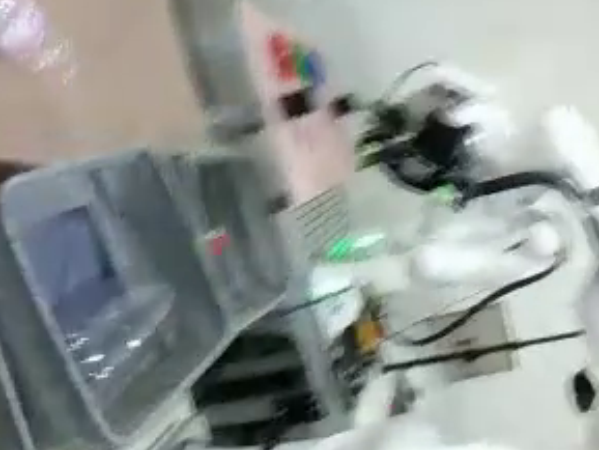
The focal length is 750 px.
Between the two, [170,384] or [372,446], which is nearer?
[170,384]

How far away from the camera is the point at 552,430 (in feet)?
10.74

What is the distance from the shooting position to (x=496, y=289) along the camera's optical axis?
2108 mm

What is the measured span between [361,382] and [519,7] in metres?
1.88

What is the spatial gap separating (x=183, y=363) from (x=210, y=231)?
37.7cm

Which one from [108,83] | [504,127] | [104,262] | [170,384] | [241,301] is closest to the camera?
[170,384]

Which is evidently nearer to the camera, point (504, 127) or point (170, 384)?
point (170, 384)

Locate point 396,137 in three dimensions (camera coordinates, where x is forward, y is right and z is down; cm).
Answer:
(92.3, 12.1, -10.8)

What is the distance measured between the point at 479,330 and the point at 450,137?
202.1 centimetres

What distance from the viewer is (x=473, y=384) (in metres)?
3.33

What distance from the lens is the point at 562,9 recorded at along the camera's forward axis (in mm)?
3109

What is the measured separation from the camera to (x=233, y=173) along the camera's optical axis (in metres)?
1.11

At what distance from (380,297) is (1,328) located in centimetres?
205.7

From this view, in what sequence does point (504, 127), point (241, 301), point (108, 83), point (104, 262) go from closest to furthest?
point (104, 262)
point (108, 83)
point (504, 127)
point (241, 301)

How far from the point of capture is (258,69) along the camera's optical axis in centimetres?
198.9

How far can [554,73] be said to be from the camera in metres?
3.19

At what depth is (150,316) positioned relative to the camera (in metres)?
0.76

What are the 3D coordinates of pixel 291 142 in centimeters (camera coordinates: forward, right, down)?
(213.6, -2.0, -23.6)

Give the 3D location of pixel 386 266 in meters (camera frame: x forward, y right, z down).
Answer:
(2.177, 0.254, 0.117)

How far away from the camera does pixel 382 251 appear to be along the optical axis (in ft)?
7.53

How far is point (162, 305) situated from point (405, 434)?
0.40 metres

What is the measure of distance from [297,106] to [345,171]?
26.53 inches
